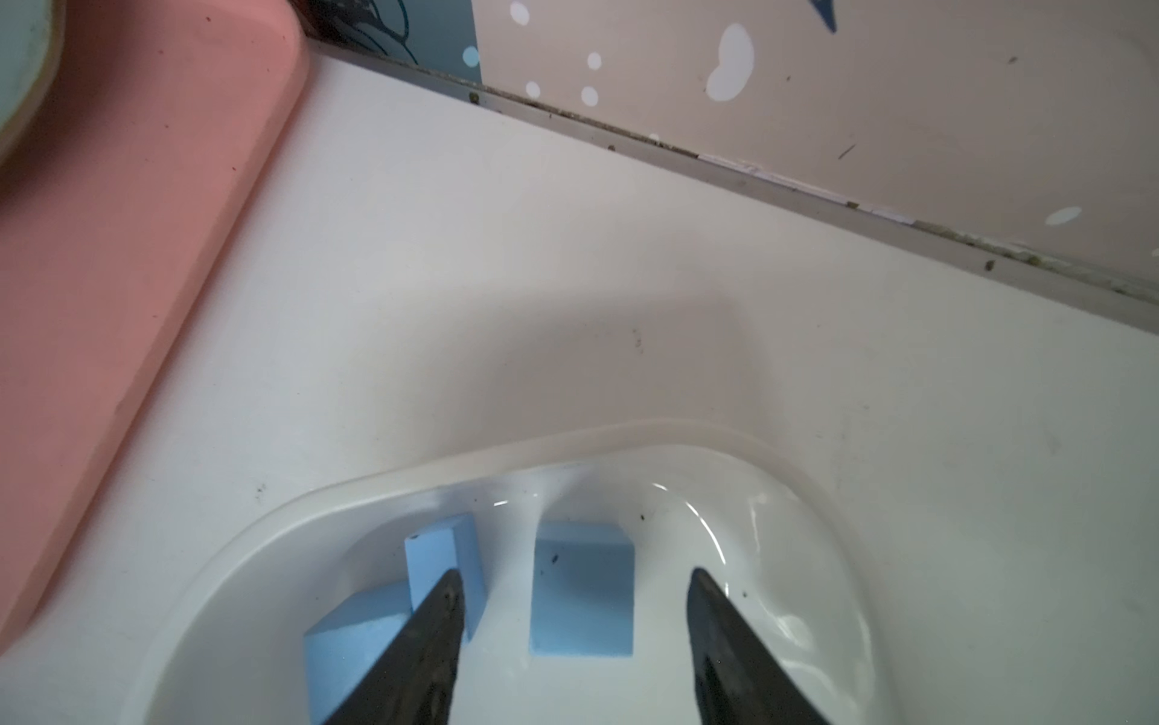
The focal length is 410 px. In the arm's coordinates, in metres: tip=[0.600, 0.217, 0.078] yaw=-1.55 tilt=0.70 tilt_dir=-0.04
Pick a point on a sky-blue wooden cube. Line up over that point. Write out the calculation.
Sky-blue wooden cube: at (581, 596)
Going straight down, the gripper lands at: (574, 564)
Offset right in the image ≈ 0.002 m
Offset up in the image ≈ -0.008 m
Image right, in the arm's axes = (cos(yaw), sin(yaw)) = (cos(-1.55), sin(-1.55)) = (0.021, -1.000)
Image up, in the arm's axes = (-sin(yaw), cos(yaw)) = (1.000, 0.021)
Move = offset right × image right + offset up × image up = 0.002 × (0.021, -1.000) + (-0.008) × (1.000, 0.021) = (-0.008, -0.002) m
Target = tip + move = (0.600, 0.217) + (-0.008, -0.002) = (0.592, 0.215) m
Length of the move = √((-0.008)² + (-0.002)²) = 0.008 m
Lined up to begin with (within 0.02 m)? 0.008 < 0.02, so yes
